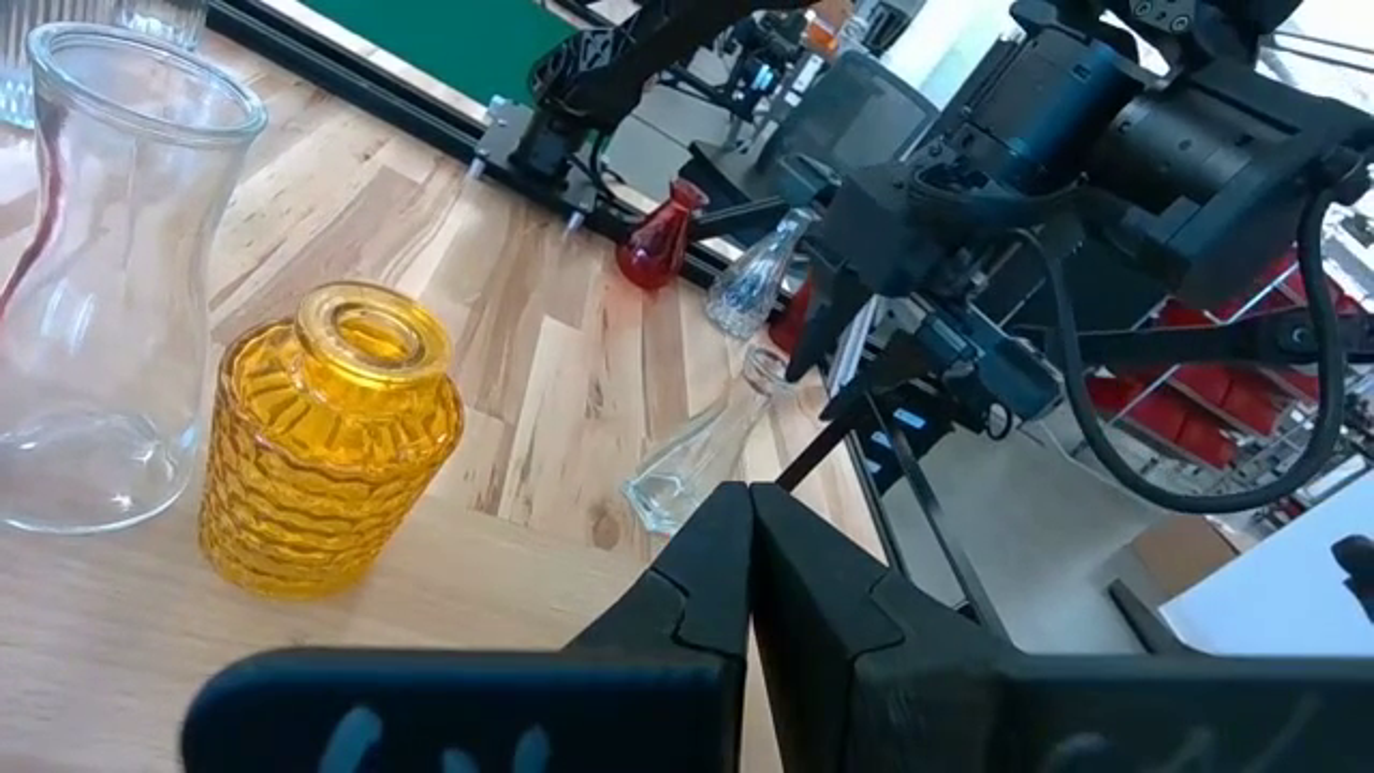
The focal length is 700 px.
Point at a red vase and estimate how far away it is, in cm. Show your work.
Position in the image: (651, 254)
Endpoints: (630, 280), (703, 196)
Size in the image = √((703 - 630)² + (280 - 196)²) = 111 px
True size ≈ 10.7 cm
Depth = focal length · true size / size in the image = 700 · 10.7 / 111 = 67.5 cm
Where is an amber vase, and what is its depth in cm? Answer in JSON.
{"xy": [335, 430], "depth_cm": 20.1}
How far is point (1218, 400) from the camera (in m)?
3.91
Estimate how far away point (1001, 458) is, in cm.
347.7
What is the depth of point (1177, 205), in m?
0.25
